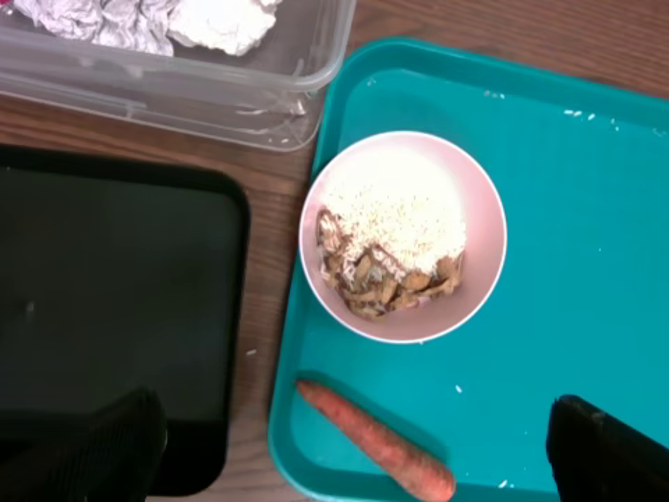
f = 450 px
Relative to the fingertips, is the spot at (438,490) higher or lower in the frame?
lower
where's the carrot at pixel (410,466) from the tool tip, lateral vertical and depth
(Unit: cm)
3.3 to the right, 17.5 down and 12.7 forward
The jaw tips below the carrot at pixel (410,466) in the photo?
no
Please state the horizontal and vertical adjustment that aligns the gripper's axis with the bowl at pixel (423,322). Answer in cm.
3.9 to the right and 8.6 down
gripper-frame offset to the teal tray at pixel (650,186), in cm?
21.2 to the right, 2.8 down and 24.5 forward
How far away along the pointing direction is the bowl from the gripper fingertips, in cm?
15.6
